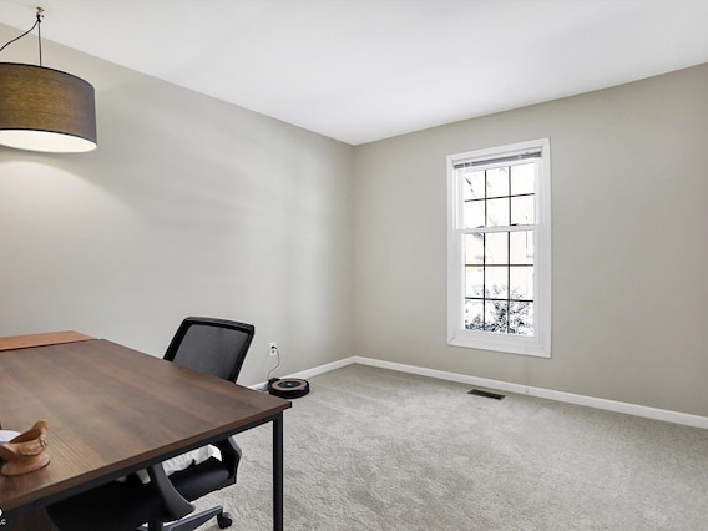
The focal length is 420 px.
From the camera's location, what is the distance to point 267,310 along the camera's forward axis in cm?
398

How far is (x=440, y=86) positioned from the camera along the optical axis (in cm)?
332

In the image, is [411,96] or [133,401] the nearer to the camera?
[133,401]

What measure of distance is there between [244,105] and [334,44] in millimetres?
1333

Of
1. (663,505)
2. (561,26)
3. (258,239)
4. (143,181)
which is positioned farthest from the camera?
(258,239)

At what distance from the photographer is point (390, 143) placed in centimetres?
465

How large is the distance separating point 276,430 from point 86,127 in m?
2.01

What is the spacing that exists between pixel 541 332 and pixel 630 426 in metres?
0.96

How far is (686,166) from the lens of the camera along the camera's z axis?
2.95 m

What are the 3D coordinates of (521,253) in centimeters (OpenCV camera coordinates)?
(153, -11, 383)

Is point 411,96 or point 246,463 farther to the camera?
point 411,96

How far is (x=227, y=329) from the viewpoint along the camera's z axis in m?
1.80

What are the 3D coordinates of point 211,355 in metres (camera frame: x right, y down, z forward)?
(-0.60, 0.38, 1.81)

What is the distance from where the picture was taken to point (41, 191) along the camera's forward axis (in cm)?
266

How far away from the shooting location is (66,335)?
2.44 metres

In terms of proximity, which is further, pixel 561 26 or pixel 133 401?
pixel 561 26

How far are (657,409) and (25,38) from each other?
487 cm

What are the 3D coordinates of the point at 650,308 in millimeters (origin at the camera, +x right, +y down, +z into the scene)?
(2205, 320, 3102)

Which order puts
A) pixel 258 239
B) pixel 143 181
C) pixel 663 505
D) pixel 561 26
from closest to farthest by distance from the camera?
pixel 663 505
pixel 561 26
pixel 143 181
pixel 258 239

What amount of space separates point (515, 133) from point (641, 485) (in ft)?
9.24

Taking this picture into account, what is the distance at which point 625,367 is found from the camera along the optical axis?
3.21m

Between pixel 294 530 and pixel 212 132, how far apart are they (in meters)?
2.97

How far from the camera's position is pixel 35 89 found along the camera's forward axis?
84.0 inches
